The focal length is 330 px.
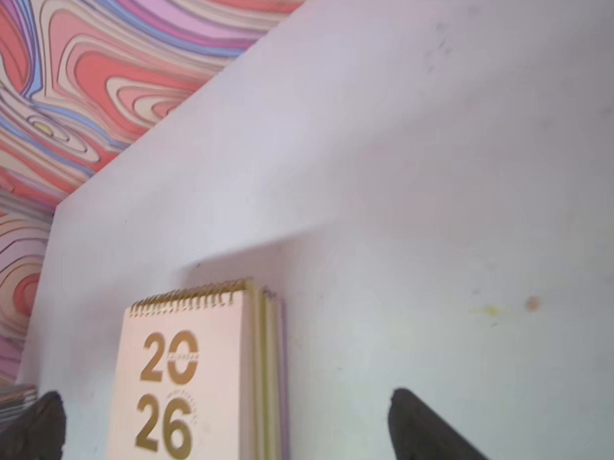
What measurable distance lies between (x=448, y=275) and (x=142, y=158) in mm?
514

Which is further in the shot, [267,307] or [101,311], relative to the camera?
[101,311]

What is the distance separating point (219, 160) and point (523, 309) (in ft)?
1.118

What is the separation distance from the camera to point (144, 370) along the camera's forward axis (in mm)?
271

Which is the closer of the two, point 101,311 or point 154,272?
point 154,272

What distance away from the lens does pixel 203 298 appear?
0.866ft

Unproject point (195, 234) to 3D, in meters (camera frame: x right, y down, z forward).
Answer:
(-0.145, 0.006, 0.411)

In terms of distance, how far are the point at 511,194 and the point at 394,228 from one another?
76 millimetres

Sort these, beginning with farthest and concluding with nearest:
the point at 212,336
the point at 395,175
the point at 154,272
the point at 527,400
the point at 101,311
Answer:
the point at 101,311 → the point at 154,272 → the point at 395,175 → the point at 212,336 → the point at 527,400

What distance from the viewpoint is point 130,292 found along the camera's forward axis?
1.462 feet

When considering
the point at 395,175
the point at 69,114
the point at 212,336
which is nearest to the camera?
the point at 212,336

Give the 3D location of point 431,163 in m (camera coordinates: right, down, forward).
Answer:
(0.095, -0.050, 0.295)

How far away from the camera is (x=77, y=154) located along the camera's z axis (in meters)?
0.596

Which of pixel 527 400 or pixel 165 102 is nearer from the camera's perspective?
pixel 527 400

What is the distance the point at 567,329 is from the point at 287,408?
7.50 inches

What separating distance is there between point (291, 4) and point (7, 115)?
52.1 centimetres

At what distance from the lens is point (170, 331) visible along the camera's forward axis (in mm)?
271

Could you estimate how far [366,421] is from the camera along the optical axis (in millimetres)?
257

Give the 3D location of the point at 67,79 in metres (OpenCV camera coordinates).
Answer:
(-0.387, -0.229, 0.464)

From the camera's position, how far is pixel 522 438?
219mm

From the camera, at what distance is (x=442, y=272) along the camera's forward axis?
26.5 centimetres

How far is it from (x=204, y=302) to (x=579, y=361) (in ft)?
0.752

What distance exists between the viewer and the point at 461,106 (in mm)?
300
